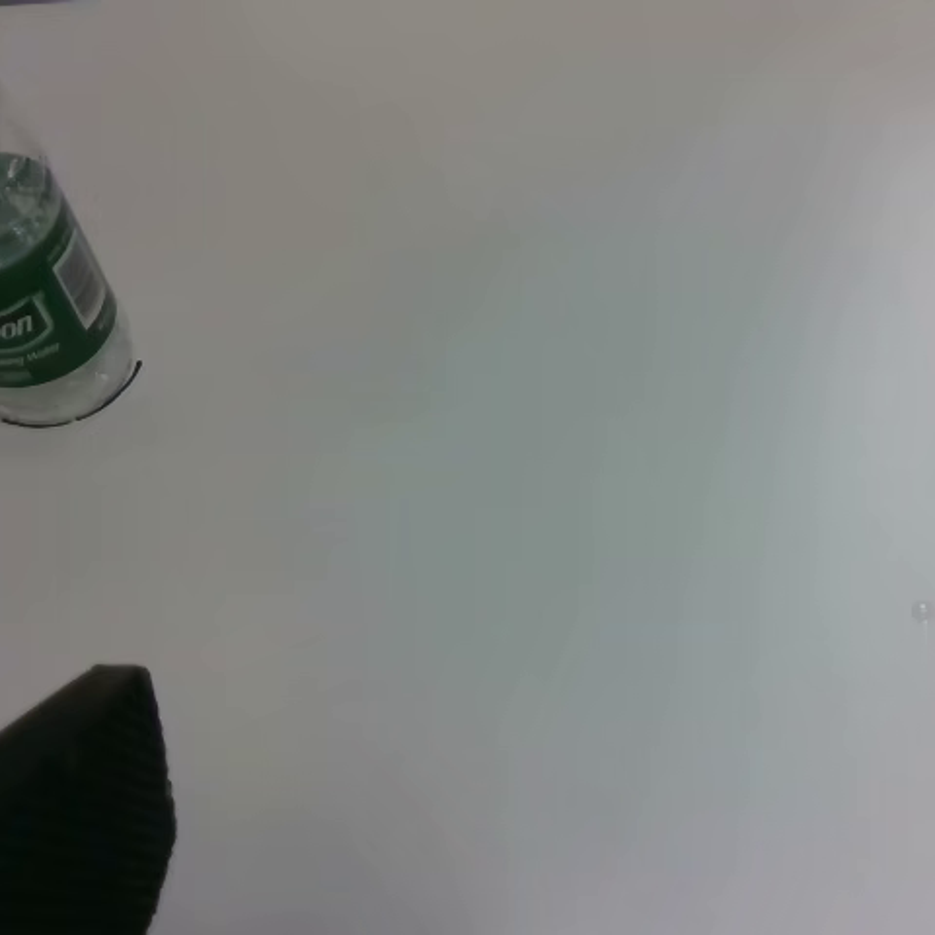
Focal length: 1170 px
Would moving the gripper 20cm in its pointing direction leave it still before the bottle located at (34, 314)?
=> yes
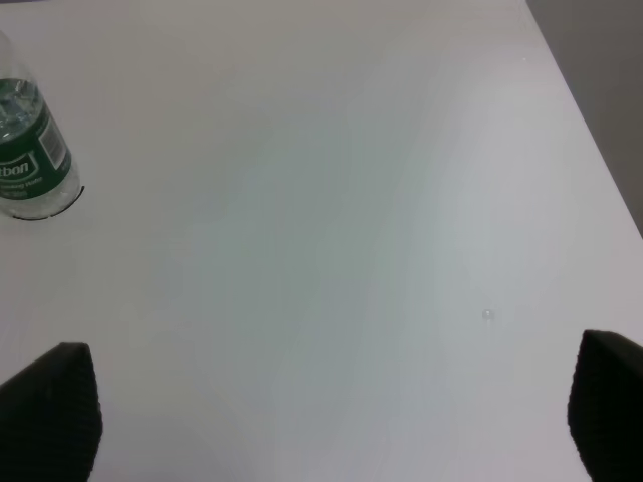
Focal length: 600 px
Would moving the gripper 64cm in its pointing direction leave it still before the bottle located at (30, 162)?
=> no
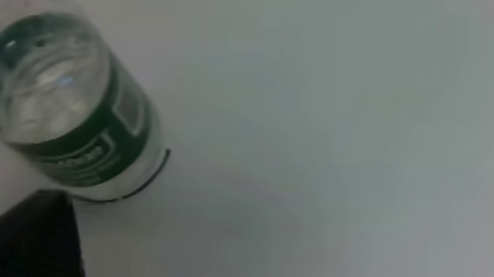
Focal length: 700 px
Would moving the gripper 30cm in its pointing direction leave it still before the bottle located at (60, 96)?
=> no
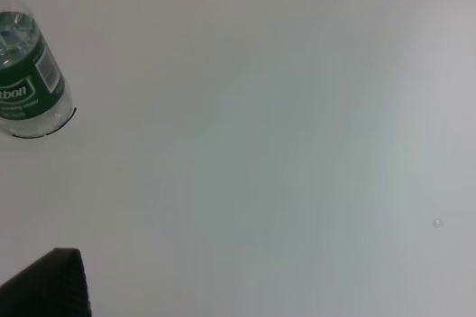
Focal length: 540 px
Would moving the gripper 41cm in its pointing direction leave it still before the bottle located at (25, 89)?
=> no
